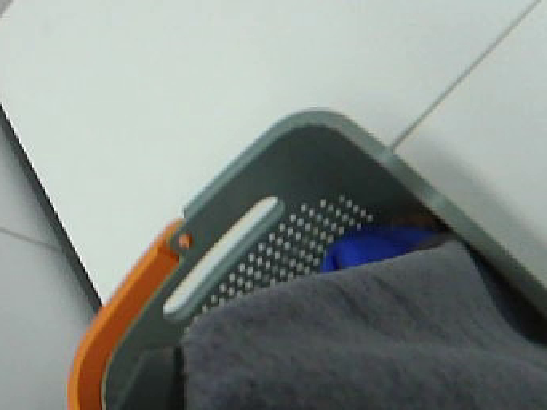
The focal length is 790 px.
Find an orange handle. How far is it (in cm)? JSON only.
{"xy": [154, 266], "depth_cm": 53.4}
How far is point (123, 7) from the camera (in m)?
0.917
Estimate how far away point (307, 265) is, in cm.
57.2
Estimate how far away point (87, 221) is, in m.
0.845
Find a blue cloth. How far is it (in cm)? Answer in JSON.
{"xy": [375, 242], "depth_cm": 53.1}
